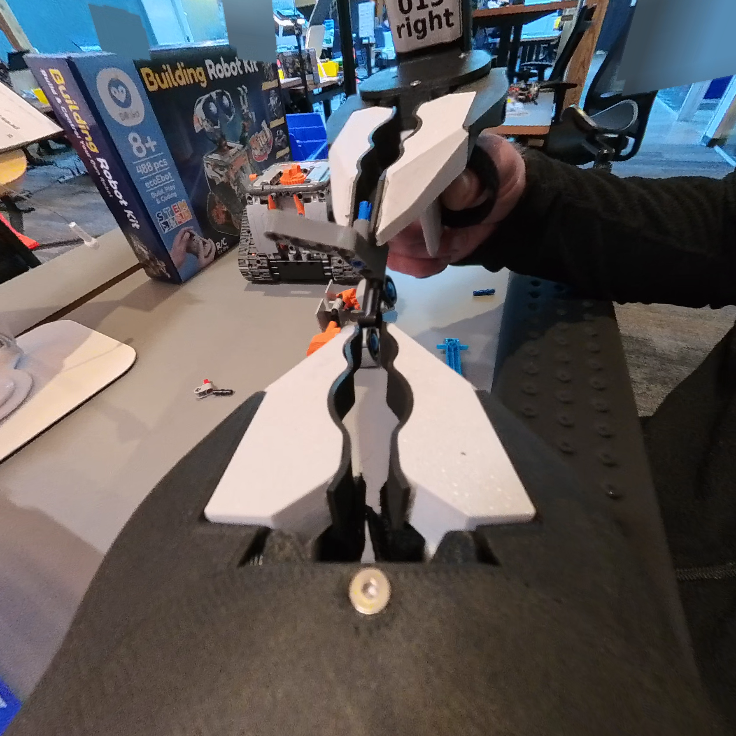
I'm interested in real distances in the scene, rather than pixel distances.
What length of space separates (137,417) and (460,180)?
306 mm

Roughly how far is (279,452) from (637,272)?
1.105 feet

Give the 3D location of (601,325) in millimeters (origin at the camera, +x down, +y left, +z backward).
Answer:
(-39, -210, -294)

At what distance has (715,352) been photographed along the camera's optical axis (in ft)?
0.85

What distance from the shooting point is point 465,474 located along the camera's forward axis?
0.07 m

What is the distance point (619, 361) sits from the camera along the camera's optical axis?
0.26 m

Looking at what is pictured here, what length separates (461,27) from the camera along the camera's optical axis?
180 mm

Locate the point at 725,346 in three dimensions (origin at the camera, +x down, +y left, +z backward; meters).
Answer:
(-0.017, -0.274, -0.249)

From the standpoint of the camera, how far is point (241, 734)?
0.04 metres

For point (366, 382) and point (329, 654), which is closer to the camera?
point (329, 654)

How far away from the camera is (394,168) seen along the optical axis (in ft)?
0.41

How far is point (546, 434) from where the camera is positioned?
0.22 metres

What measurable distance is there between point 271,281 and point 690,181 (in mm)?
428

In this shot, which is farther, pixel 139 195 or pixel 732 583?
pixel 139 195

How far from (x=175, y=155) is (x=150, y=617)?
48.1cm

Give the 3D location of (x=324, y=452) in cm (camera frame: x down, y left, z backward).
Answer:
(1.9, 1.0, -7.7)

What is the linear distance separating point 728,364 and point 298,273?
396mm

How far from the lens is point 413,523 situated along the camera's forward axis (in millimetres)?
75

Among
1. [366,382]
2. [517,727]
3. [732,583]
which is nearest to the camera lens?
[517,727]

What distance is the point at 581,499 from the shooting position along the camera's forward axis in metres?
0.07

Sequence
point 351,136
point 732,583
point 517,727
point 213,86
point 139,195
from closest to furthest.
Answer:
point 517,727, point 351,136, point 732,583, point 139,195, point 213,86

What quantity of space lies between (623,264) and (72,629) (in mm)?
365

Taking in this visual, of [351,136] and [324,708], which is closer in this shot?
[324,708]
